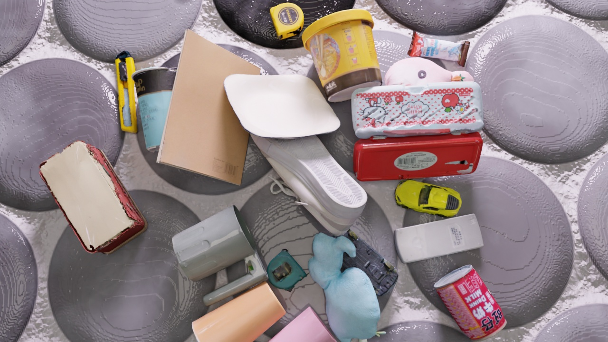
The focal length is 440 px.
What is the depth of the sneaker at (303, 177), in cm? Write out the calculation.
Edges: (252, 134), (341, 234)
Actual size parallel to the image plane ≈ 21.3 cm
Size in the image = √((341 − 252)² + (234 − 134)²) = 134 px
Distance from the camera = focal length × actual size / size in the image = 440 × 21.3 / 134 = 69.9 cm
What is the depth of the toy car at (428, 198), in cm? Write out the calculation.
Edges: (395, 191), (461, 205)
Actual size parallel to the image plane ≈ 10.9 cm
Size in the image = √((461 − 395)² + (205 − 191)²) = 67 px
Distance from the camera = focal length × actual size / size in the image = 440 × 10.9 / 67 = 71.6 cm
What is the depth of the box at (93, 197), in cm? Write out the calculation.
Edges: (62, 150), (121, 246)
Actual size parallel to the image plane ≈ 17.5 cm
Size in the image = √((121 − 62)² + (246 − 150)²) = 113 px
Distance from the camera = focal length × actual size / size in the image = 440 × 17.5 / 113 = 68.1 cm
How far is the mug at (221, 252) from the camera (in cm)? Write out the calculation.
Edges: (201, 221), (237, 293)
Actual size parallel to the image plane ≈ 12.2 cm
Size in the image = √((237 − 201)² + (293 − 221)²) = 80 px
Distance from the camera = focal length × actual size / size in the image = 440 × 12.2 / 80 = 67.1 cm
